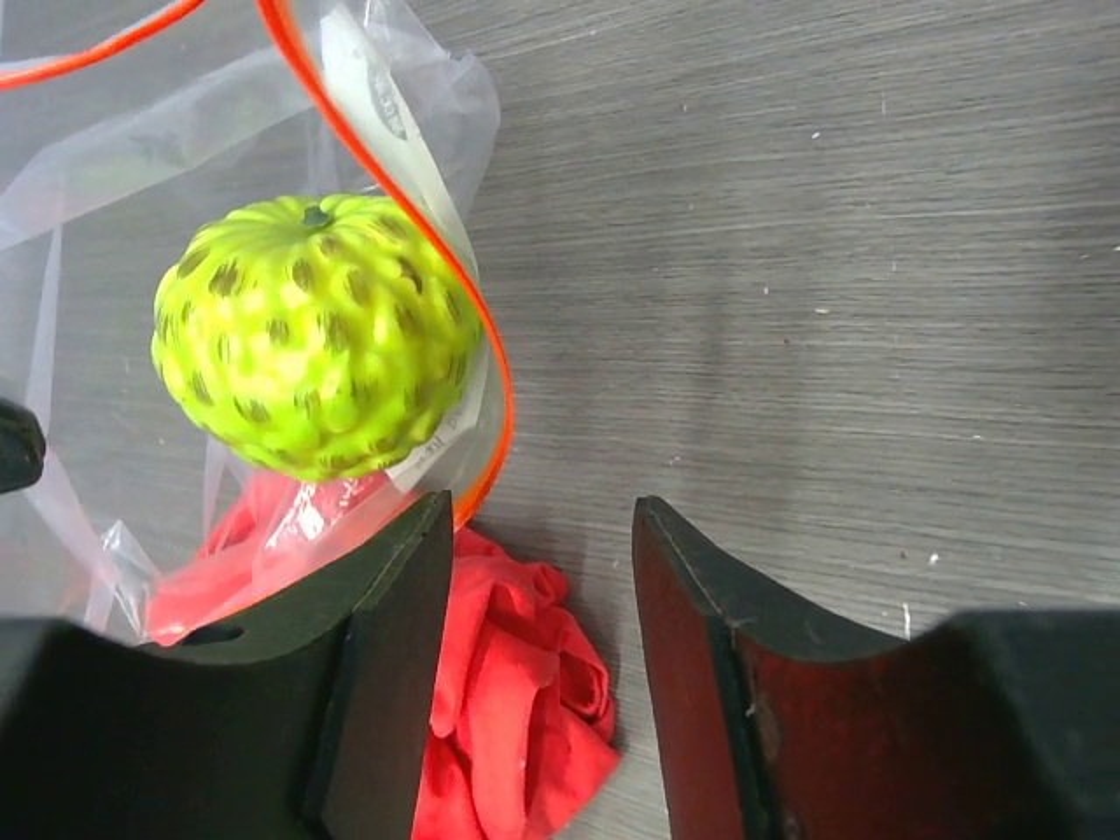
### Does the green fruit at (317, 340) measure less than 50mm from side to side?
no

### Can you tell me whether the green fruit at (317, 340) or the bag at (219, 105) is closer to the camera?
The green fruit, it seems.

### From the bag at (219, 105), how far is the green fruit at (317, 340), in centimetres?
Around 37.2cm, point to point.

